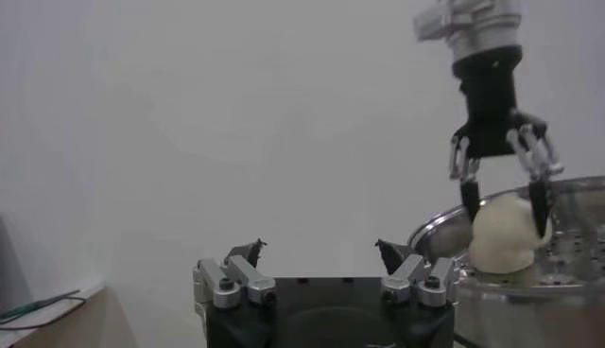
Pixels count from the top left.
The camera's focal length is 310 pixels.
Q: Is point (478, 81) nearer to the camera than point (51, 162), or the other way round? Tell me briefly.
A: Closer: point (478, 81)
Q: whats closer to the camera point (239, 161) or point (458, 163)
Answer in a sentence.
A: Point (458, 163) is closest.
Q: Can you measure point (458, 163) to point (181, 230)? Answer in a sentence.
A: The distance is about 22.3 inches.
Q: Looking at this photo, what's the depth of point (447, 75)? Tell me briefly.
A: Maybe 25.2 inches.
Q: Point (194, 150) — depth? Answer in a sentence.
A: It's 26.1 inches away.
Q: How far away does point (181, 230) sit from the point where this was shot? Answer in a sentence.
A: The camera is 26.8 inches from point (181, 230).
